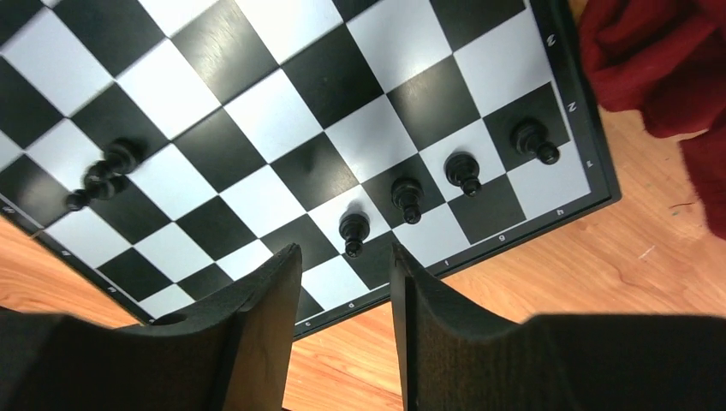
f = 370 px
<question>Forward gap along the approach axis between gripper tips and the board @ column 288, row 103? No need to be exact.</question>
<answer>2 inches.</answer>
<question>If the gripper moves 2 inches in the direction it points, is it still short of the black pawn @ column 354, row 230, or not? Reply YES or NO.</question>
<answer>NO.</answer>
<question>Depth reading at the red garment @ column 651, row 40? No need to be exact.</question>
<answer>5 inches.</answer>
<question>To center the gripper on the board @ column 288, row 103, go left or right?</question>
<answer>Left.</answer>
<question>Quick one: lateral offset from the jaws to the red garment @ column 651, row 40? No need to be exact.</question>
<answer>4 inches right.</answer>
